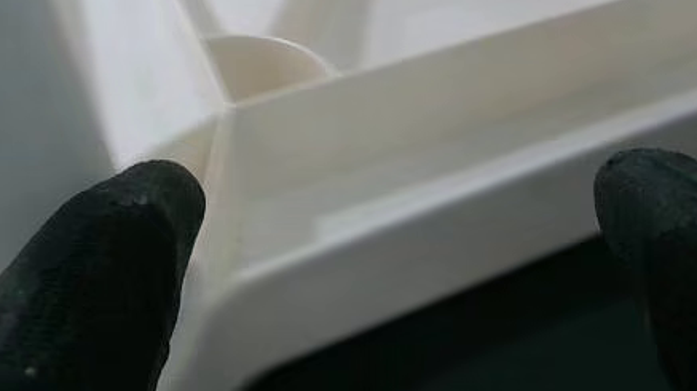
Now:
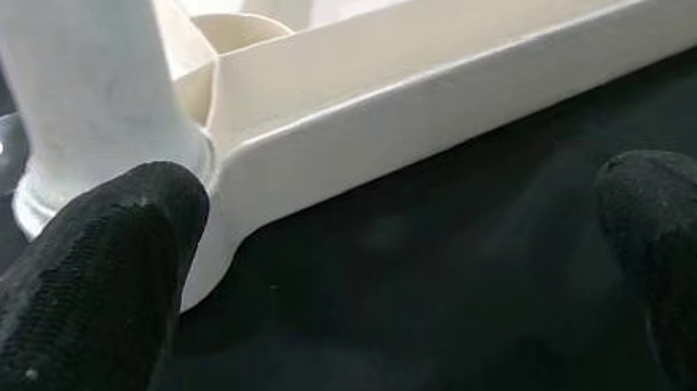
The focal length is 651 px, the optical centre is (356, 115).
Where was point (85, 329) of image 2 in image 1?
on the gripper
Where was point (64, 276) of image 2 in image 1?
on the gripper
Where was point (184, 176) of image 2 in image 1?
on the gripper
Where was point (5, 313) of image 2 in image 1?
on the gripper
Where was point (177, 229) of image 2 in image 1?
on the gripper
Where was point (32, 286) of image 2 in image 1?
on the gripper
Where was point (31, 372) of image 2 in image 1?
on the gripper
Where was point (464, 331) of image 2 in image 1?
out of view
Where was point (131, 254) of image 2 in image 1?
on the gripper
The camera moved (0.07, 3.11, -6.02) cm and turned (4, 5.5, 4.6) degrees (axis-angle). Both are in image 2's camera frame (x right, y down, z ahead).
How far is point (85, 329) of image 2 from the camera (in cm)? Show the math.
Same point in image 1: it moves with the camera, so can't triangulate
Depth ≈ 6.6 cm
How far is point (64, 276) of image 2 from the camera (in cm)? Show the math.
Same point in image 1: it moves with the camera, so can't triangulate
Depth ≈ 6.8 cm
